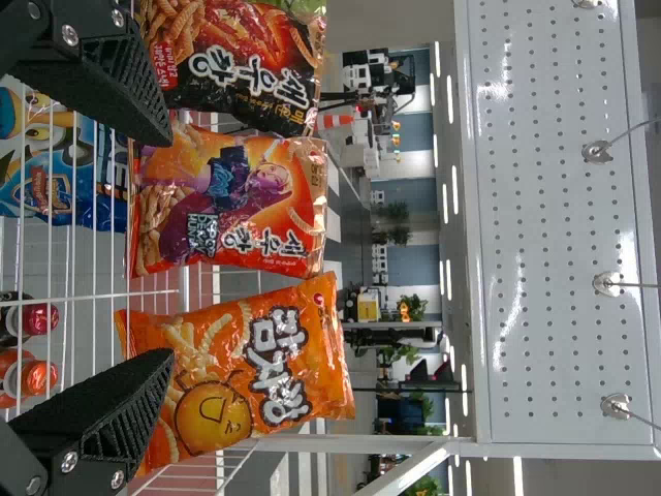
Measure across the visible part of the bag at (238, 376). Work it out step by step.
Physical span ≈ 14.1 cm
Edge pixels: (224, 303), (250, 436)
Span in pixels = sqrt((250 - 224)^2 + (436 - 303)^2) = 136 px
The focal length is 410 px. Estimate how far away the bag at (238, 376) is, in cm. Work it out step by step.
Depth = focal length * physical span / span in pixels = 410 * 14.1 / 136 = 42.5 cm
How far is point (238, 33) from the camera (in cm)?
45.1
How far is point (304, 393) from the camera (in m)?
0.440
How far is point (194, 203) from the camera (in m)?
0.423
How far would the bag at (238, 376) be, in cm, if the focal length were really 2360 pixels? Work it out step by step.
Depth = focal length * physical span / span in pixels = 2360 * 14.1 / 136 = 244.7 cm
